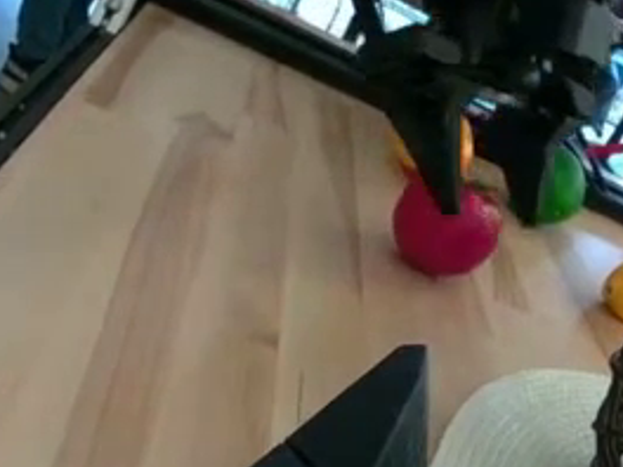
what depth is the point at (458, 211) at
Answer:
18.1 inches
what depth is the point at (515, 156) at
Answer:
19.8 inches
what depth is the point at (529, 314) at
Answer:
20.3 inches
what depth is the point at (458, 286) at
Answer:
20.0 inches
